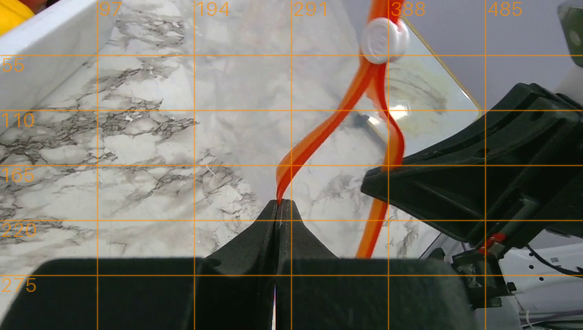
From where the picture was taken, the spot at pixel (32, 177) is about 295 mm away.
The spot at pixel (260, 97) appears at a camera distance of 528 mm.
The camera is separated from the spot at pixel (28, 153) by 301 mm.
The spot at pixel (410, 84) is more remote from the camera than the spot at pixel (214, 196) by 250 mm.
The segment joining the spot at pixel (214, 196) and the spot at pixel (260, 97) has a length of 213 mm.
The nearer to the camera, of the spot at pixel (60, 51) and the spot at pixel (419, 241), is the spot at pixel (60, 51).
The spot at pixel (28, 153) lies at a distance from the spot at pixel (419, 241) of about 650 mm.
